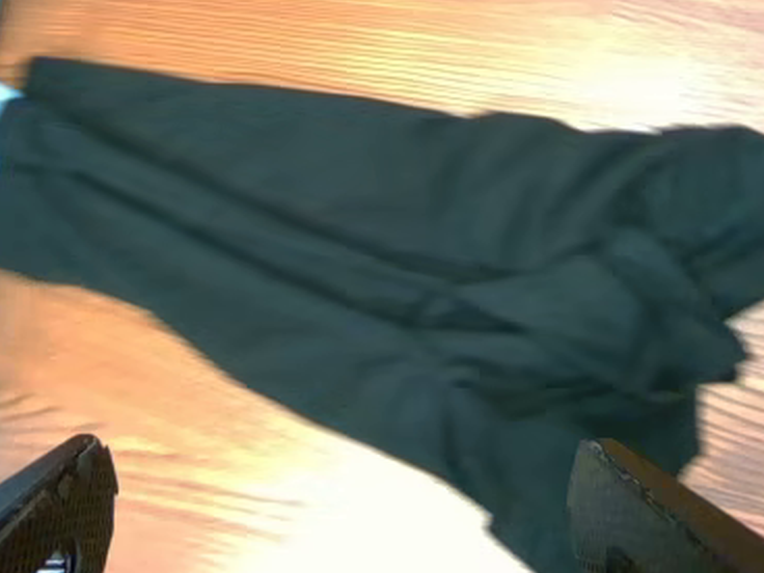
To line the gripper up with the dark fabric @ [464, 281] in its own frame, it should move 0.077 m right and 0.141 m down.
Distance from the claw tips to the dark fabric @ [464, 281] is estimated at 0.350 m.
